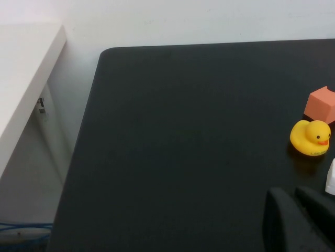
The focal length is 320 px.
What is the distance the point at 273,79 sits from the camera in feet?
1.853

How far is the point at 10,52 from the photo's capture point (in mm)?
571

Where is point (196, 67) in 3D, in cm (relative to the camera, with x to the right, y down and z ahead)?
(5.3, -11.6, 60.1)

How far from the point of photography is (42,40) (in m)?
0.603

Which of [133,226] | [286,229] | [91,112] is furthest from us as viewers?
[91,112]

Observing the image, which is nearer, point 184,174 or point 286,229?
point 286,229

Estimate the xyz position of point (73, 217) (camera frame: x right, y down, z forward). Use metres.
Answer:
(-0.105, 0.097, 0.353)

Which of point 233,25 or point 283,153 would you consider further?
point 233,25

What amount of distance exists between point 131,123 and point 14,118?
16.1 cm

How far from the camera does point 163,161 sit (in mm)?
416

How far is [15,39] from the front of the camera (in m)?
0.609

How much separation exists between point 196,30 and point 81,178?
1.330 feet

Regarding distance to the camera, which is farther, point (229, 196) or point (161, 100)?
point (161, 100)

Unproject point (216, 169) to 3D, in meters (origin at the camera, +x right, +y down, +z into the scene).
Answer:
(0.061, 0.051, 0.405)

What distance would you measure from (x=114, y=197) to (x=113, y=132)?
11.8 cm

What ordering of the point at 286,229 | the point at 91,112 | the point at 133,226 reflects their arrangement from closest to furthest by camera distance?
the point at 286,229
the point at 133,226
the point at 91,112

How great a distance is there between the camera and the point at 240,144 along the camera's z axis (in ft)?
1.444

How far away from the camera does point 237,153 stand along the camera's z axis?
0.427 m

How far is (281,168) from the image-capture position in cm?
40.5

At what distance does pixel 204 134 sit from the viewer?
1.494ft

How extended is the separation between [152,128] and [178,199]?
132mm

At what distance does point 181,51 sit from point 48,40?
25.9 cm

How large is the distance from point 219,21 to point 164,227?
0.456 metres
